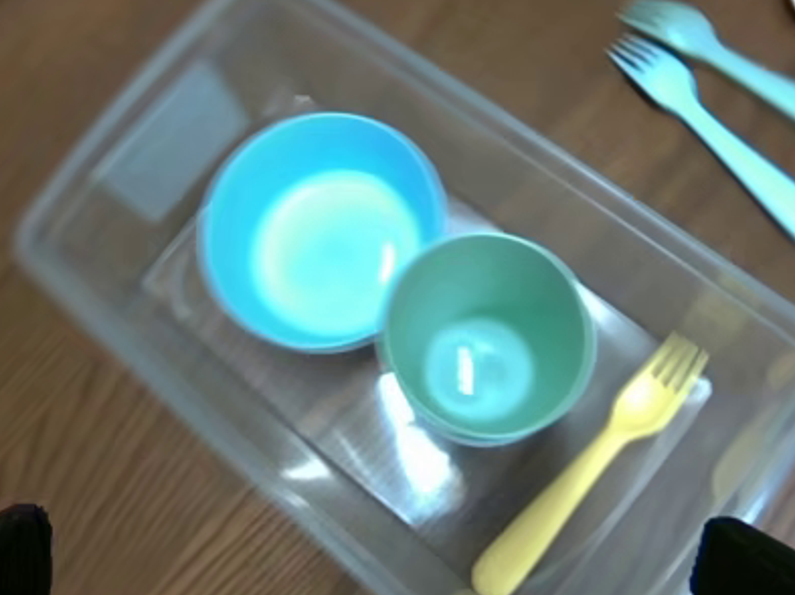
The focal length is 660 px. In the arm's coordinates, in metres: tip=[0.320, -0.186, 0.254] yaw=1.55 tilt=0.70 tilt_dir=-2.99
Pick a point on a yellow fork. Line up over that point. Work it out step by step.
Yellow fork: pixel (650, 397)
Spot straight below the gripper: (441, 486)
Gap right in the picture: about 0.105 m
Gap up in the picture: about 0.044 m
Picture right, in the arm's axes = (cos(yaw), sin(yaw)) = (cos(1.55), sin(1.55)) = (0.021, 1.000)
Picture up, in the arm's axes = (-sin(yaw), cos(yaw)) = (-1.000, 0.021)
Move = gap right * picture right + gap up * picture up = 0.105 * (0.021, 1.000) + 0.044 * (-1.000, 0.021) = (-0.042, 0.106) m
Target = tip + move = (0.320, -0.186) + (-0.042, 0.106) = (0.278, -0.080) m
Length of the move = sqrt((-0.042)^2 + 0.106^2) = 0.114 m
Already lined up (within 0.02 m)? 0.114 >= 0.02, so no
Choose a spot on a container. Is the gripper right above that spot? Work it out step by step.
Container: pixel (403, 498)
Spot straight below the gripper: (441, 486)
Gap right in the picture: about -0.020 m
Gap up in the picture: about -0.006 m
Picture right, in the arm's axes = (cos(yaw), sin(yaw)) = (cos(1.55), sin(1.55)) = (0.021, 1.000)
Picture up, in the arm's axes = (-sin(yaw), cos(yaw)) = (-1.000, 0.021)
Move = gap right * picture right + gap up * picture up = -0.020 * (0.021, 1.000) + (-0.006) * (-1.000, 0.021) = (0.006, -0.020) m
Target = tip + move = (0.320, -0.186) + (0.006, -0.020) = (0.326, -0.206) m
Length of the move = sqrt(0.006^2 + (-0.020)^2) = 0.021 m
Lined up (within 0.02 m)? 0.021 >= 0.02, so no
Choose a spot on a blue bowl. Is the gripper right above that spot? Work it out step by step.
Blue bowl: pixel (322, 215)
Spot straight below the gripper: (441, 486)
Gap right in the picture: about -0.063 m
Gap up in the picture: about 0.146 m
Picture right, in the arm's axes = (cos(yaw), sin(yaw)) = (cos(1.55), sin(1.55)) = (0.021, 1.000)
Picture up, in the arm's axes = (-sin(yaw), cos(yaw)) = (-1.000, 0.021)
Move = gap right * picture right + gap up * picture up = -0.063 * (0.021, 1.000) + 0.146 * (-1.000, 0.021) = (-0.147, -0.060) m
Target = tip + move = (0.320, -0.186) + (-0.147, -0.060) = (0.173, -0.246) m
Length of the move = sqrt((-0.147)^2 + (-0.060)^2) = 0.159 m
Lined up (within 0.02 m)? 0.159 >= 0.02, so no
